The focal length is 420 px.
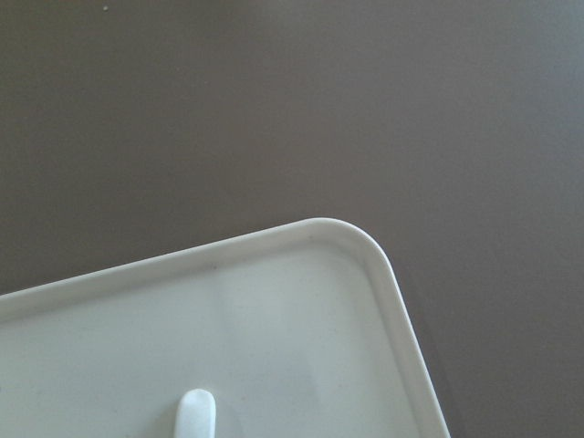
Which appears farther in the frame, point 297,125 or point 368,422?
point 297,125

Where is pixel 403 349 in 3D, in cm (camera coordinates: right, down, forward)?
(5.4, 6.2, 20.6)

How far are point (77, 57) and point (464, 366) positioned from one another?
0.267 metres

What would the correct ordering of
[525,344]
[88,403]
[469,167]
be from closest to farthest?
1. [88,403]
2. [525,344]
3. [469,167]

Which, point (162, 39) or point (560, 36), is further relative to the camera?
point (560, 36)

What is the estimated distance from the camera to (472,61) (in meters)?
0.259

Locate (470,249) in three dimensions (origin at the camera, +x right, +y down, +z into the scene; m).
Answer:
(0.095, 0.015, 0.227)

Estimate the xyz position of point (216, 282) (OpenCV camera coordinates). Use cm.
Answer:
(-3.8, 3.0, 21.2)

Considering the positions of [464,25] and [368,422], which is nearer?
[368,422]

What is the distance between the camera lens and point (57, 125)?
229 millimetres

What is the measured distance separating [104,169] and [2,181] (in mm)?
52

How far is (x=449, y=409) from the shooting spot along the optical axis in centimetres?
20.5

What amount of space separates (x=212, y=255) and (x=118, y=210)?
55mm

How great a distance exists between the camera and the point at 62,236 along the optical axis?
214mm

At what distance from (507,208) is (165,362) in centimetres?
19.7

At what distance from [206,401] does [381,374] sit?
84 mm

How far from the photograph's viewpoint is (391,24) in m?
0.262

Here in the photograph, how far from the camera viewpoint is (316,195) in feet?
0.751

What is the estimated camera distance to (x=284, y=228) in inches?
8.41

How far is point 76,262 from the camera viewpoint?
0.211 meters

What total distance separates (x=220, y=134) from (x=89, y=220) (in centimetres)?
8.1

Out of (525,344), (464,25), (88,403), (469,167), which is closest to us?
(88,403)

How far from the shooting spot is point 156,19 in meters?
0.251
